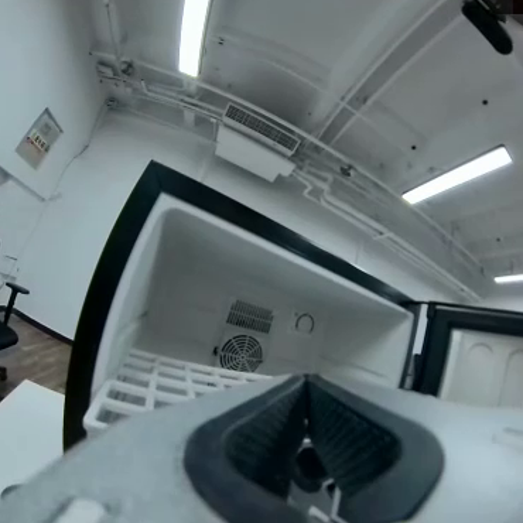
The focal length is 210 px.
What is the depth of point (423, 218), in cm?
339.6
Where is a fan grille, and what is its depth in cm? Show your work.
Position in the image: (239, 354)
Edges: (219, 353), (262, 353)
Size in pixels = 262 - 219 = 43 px
Physical size ≈ 7.9 cm
Depth = focal length · physical size / size in pixels = 210 · 7.9 / 43 = 38.6 cm
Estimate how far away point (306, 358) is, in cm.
44.3
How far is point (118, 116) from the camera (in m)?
2.026
